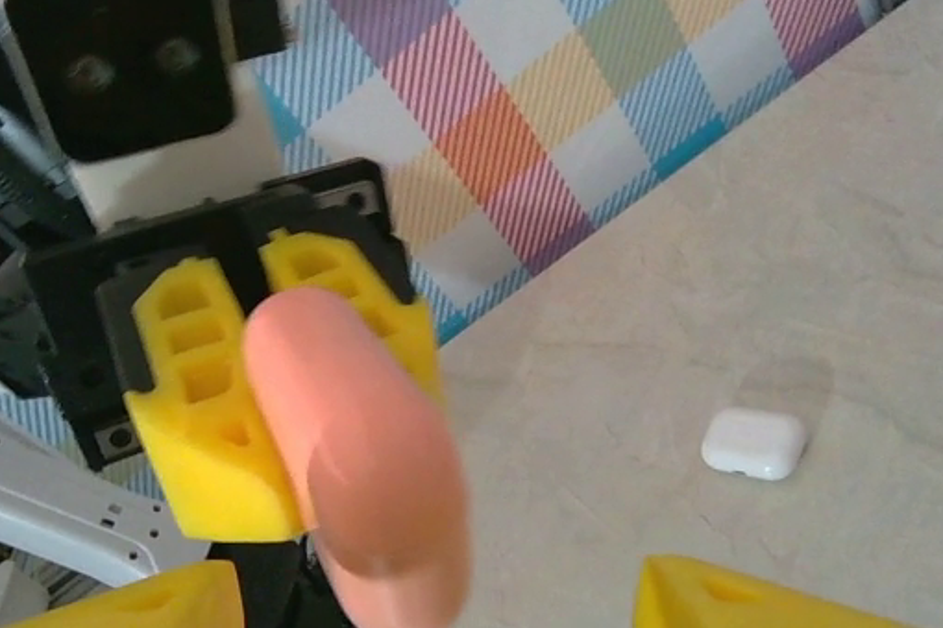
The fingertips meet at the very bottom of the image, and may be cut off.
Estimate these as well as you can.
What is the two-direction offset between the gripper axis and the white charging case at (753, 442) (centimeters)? right: 20.1 / down: 19.1
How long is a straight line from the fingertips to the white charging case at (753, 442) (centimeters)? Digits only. 41.0
